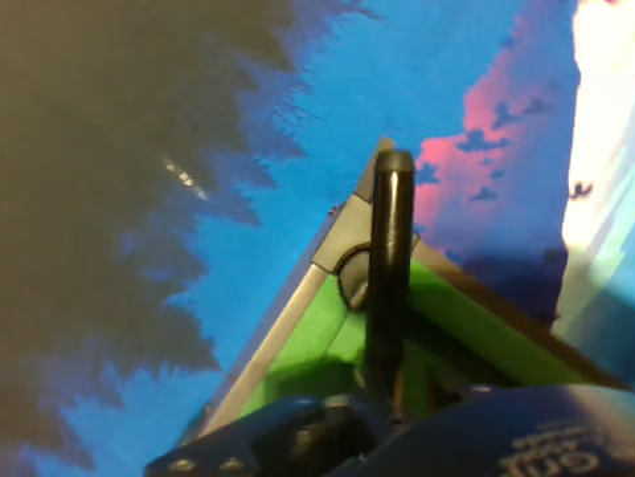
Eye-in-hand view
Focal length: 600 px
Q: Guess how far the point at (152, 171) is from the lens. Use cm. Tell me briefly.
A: Estimated at 33.9 cm.
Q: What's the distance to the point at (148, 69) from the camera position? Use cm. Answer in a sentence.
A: It's roughly 33.8 cm from the lens.
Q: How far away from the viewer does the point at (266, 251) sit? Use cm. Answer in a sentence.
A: The camera is 34.8 cm from the point at (266, 251).
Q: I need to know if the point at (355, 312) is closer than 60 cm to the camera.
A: Yep
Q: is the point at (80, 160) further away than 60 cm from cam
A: Nope
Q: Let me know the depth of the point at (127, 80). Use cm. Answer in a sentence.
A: I'd estimate 33.6 cm.
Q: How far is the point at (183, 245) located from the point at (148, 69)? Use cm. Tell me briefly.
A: 10.1 cm
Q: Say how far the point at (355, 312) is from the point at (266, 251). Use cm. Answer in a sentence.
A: I get 8.2 cm.
